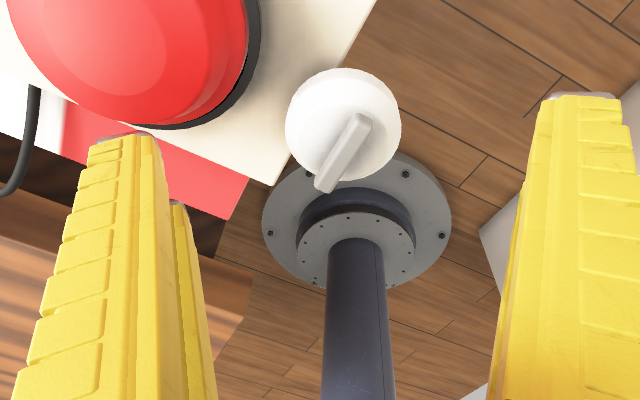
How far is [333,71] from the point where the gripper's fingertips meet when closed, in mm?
41

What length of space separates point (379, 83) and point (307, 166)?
0.144ft

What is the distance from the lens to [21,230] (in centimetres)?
31.9

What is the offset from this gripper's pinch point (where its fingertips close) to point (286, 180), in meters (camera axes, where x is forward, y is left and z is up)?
(0.931, 0.096, 0.039)

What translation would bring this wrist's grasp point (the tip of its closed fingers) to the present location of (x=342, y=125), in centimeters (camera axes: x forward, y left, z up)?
(1.1, -0.1, 1.6)

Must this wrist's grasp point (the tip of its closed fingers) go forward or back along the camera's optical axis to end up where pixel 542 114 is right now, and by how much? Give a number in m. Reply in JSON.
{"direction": "back", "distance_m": 0.030}

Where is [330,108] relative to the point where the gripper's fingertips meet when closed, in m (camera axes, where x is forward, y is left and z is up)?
(0.007, 0.004, 0.022)

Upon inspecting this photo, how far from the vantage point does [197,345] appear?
106 millimetres

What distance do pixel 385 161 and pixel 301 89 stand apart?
0.045 meters

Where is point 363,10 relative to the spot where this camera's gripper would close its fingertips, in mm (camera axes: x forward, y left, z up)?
(16, -9, 63)

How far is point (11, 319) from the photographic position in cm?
37.8

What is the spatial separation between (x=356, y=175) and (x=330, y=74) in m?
0.042

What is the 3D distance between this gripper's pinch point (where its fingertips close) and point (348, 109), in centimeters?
2.3

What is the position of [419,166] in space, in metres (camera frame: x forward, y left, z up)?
(1.056, -0.256, 0.086)

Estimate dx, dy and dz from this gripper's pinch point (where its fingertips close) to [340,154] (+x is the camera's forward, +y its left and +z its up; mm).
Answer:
(6, 0, 5)

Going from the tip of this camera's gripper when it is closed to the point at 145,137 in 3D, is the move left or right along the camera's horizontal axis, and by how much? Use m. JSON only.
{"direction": "left", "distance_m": 0.066}

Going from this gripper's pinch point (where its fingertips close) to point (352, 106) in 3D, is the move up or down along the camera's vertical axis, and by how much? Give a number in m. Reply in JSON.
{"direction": "up", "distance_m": 0.023}

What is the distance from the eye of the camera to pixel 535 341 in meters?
0.064

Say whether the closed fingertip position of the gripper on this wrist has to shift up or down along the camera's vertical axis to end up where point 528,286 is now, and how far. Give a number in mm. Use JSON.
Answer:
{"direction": "down", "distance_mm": 27}

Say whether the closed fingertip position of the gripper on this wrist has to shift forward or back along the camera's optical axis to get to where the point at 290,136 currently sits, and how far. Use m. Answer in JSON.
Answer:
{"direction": "forward", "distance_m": 0.021}
